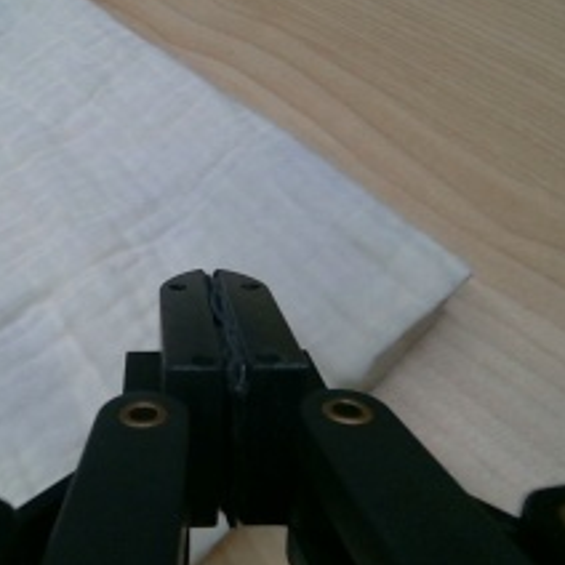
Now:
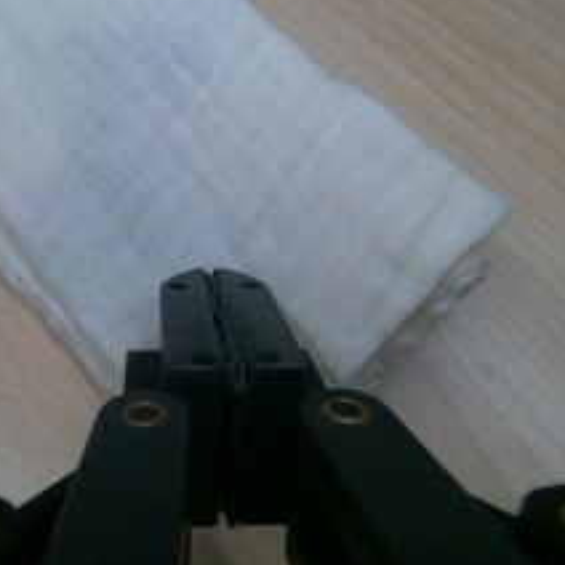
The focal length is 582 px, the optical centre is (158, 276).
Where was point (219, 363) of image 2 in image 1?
on the gripper
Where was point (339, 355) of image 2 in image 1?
hidden
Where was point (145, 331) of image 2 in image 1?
out of view
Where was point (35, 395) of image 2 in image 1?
out of view
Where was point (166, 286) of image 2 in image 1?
on the gripper
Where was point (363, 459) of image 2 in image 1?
on the gripper
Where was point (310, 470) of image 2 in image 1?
on the gripper
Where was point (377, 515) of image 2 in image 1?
on the gripper
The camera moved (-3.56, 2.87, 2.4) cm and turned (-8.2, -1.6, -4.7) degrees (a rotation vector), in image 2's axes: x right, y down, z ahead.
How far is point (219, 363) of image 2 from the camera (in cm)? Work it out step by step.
Match in image 1: it moves with the camera, so can't triangulate
Depth by eye ~ 7.4 cm
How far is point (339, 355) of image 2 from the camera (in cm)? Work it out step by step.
Match in image 1: hidden, so can't triangulate
Depth by eye ~ 9.1 cm
